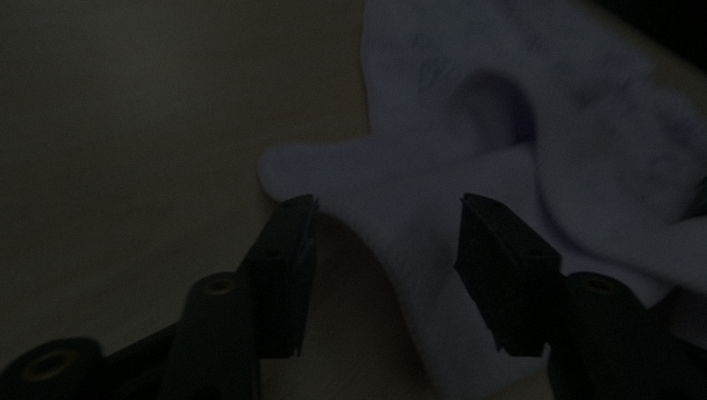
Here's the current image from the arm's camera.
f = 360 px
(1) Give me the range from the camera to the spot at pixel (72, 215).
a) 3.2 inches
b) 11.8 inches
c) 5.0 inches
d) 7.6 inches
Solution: c) 5.0 inches
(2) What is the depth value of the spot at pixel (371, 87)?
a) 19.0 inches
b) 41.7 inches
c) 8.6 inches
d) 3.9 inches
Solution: c) 8.6 inches
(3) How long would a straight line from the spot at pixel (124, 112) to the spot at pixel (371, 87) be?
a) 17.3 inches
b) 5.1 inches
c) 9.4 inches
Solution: b) 5.1 inches
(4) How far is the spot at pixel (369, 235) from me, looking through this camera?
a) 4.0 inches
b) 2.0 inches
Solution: a) 4.0 inches
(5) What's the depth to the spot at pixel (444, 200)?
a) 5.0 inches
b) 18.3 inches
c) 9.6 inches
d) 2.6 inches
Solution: a) 5.0 inches
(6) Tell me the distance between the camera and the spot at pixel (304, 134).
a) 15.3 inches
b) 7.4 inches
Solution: b) 7.4 inches
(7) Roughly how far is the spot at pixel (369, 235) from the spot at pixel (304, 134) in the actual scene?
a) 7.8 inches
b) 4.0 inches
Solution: b) 4.0 inches
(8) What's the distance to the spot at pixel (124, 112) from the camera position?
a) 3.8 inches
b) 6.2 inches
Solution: b) 6.2 inches
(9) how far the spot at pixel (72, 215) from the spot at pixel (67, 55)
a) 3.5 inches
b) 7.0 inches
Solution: a) 3.5 inches
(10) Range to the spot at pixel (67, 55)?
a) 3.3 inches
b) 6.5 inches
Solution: b) 6.5 inches
